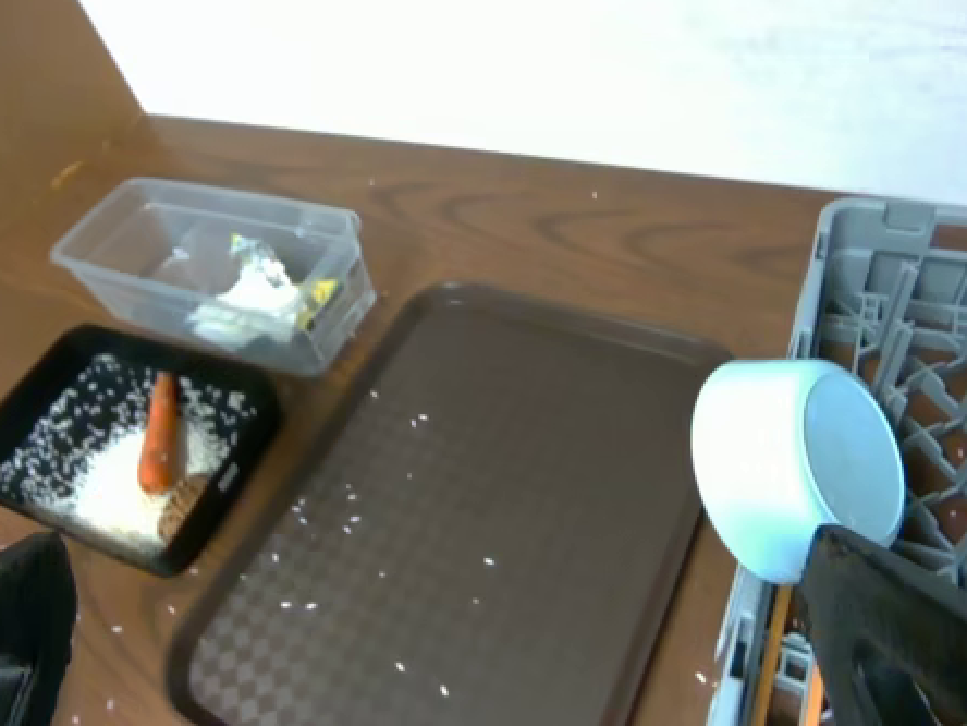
need to line the fingers up with the white bowl at (796, 454), which way, left or right?
right
I need the approach-axis distance from the fingertips to the white bowl at (796, 454). Answer in metres. Leave out the unit.
0.200
